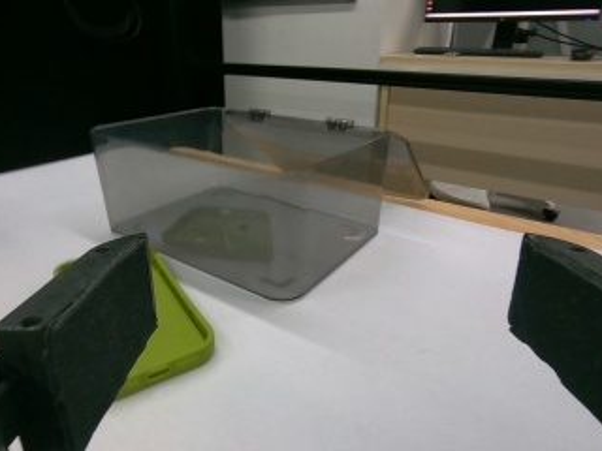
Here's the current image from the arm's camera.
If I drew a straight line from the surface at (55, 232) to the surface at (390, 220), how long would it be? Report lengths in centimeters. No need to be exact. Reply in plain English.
Measured point to point, the surface at (55, 232) and the surface at (390, 220) are 34 cm apart.
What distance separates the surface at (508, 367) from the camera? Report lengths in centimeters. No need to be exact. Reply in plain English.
The surface at (508, 367) appears at a camera distance of 24 cm.
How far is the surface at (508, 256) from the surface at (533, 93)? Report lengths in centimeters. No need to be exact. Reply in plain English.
In the real scene, the surface at (508, 256) and the surface at (533, 93) are separated by 81 cm, point to point.
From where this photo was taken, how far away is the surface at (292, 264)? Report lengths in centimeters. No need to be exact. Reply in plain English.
The surface at (292, 264) has a depth from the camera of 28 cm.
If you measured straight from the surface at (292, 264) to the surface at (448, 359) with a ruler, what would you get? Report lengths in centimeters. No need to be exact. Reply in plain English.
A straight line from the surface at (292, 264) to the surface at (448, 359) would be 11 cm long.
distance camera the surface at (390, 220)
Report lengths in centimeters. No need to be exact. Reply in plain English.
Seen from the camera, the surface at (390, 220) lies at a depth of 43 cm.
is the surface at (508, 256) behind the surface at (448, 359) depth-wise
Yes
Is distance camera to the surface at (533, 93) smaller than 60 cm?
No
